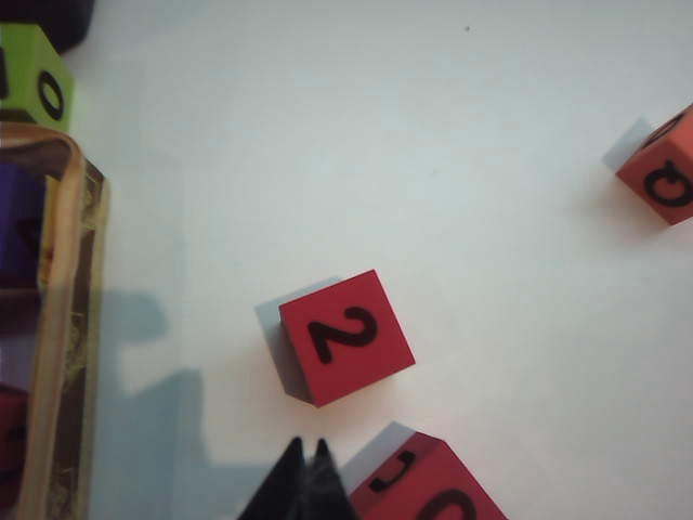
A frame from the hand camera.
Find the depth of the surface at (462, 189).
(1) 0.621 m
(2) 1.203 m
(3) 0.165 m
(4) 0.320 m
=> 4
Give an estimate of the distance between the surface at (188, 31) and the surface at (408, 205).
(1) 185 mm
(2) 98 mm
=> 1
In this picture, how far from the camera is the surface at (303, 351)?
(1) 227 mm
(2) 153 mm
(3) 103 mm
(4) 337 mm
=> 1
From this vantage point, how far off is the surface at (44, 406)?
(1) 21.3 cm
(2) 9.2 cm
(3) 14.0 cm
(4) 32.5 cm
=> 1
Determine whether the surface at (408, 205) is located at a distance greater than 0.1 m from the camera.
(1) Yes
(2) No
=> 1
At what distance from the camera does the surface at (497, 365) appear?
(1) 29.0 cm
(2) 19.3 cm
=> 1
